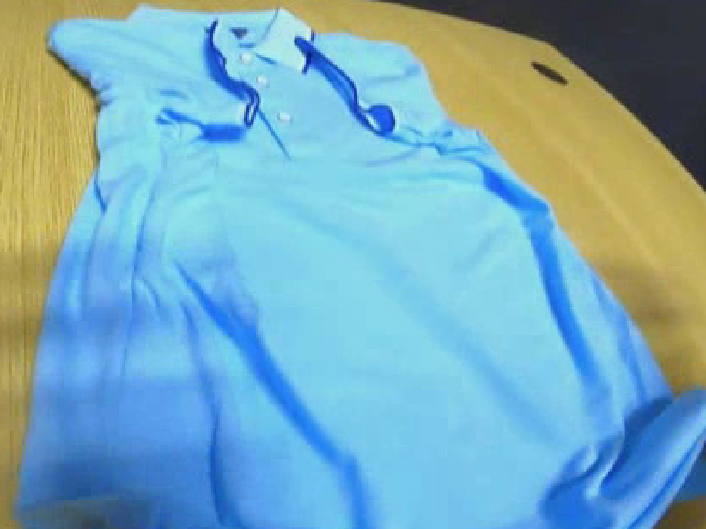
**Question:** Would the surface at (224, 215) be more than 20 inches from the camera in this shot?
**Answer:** nope

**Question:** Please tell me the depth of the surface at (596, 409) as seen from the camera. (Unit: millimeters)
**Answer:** 266 millimeters

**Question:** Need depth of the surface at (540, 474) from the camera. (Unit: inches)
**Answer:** 9.1 inches

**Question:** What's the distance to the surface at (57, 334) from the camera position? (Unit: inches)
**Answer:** 7.7 inches

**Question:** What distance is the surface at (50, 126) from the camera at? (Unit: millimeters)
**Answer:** 297 millimeters

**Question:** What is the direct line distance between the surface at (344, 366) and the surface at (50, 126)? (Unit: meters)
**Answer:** 0.243 meters

